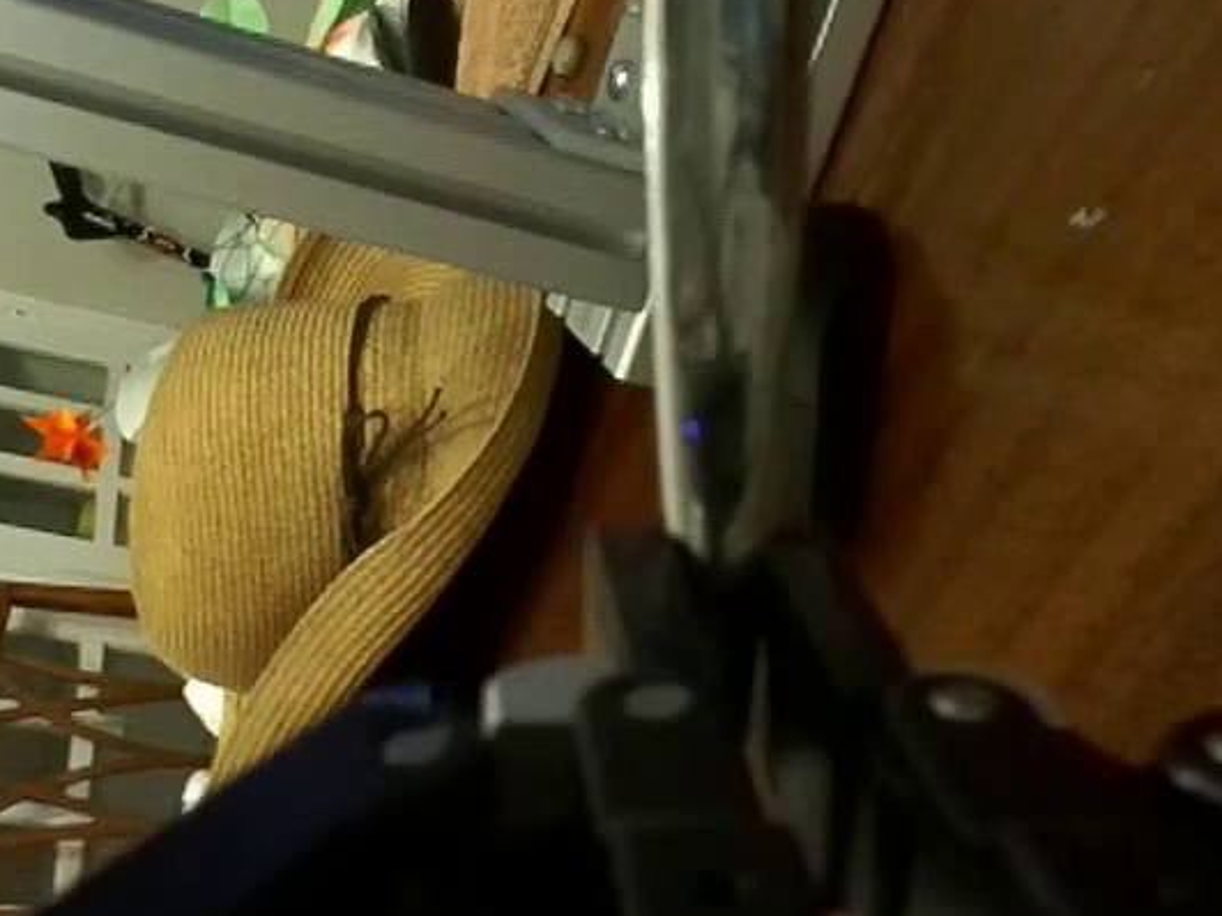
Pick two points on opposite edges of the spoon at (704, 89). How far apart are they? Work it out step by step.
True span ~ 1.3 cm
Endpoints: (643, 89), (801, 89)
Span in the image = 801 - 643 = 158 px
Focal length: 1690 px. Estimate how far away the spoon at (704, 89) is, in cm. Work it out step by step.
Depth = focal length * true span / span in the image = 1690 * 1.3 / 158 = 13.9 cm
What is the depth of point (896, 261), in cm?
44.4
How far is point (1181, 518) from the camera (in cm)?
32.9
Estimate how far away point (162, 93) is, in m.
0.443
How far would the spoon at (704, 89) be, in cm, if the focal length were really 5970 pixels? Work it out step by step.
Depth = focal length * true span / span in the image = 5970 * 1.3 / 158 = 49.1 cm
